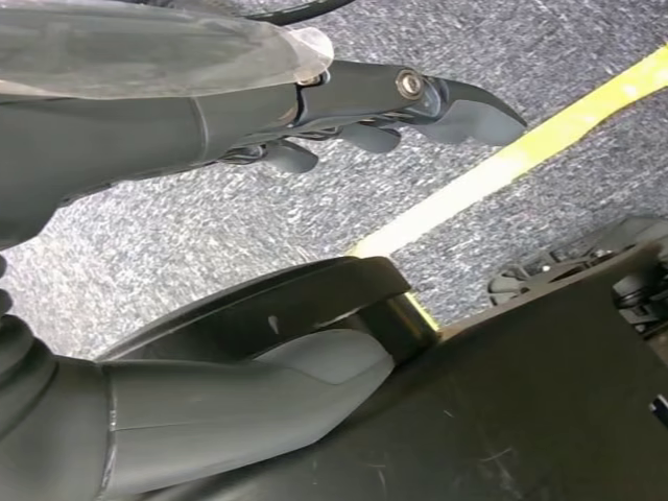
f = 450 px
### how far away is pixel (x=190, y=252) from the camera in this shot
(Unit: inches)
It's 29.7 inches away.

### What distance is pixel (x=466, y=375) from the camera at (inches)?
Somewhere near 5.2 inches.

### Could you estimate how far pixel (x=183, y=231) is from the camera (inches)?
Around 29.4 inches.

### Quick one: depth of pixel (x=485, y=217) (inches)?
The depth is 23.9 inches.

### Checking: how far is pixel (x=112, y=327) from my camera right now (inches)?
Roughly 33.8 inches from the viewpoint.

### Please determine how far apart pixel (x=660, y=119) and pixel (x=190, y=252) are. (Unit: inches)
roughly 27.1 inches

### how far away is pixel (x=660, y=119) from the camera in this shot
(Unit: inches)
About 20.0 inches.

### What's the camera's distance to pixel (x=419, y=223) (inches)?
It's about 25.0 inches away.

